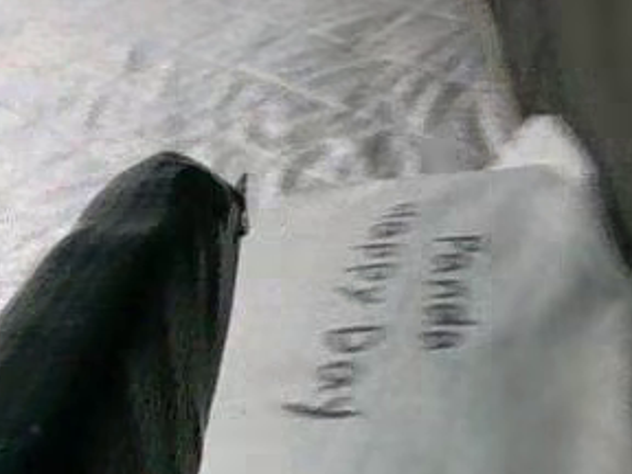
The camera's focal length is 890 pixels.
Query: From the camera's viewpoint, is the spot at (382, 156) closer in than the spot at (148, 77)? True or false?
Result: true
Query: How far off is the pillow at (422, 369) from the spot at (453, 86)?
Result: 531 millimetres
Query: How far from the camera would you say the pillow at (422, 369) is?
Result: 385 millimetres
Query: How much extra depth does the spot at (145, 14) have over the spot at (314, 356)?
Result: 748 millimetres
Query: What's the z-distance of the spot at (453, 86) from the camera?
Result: 867 millimetres
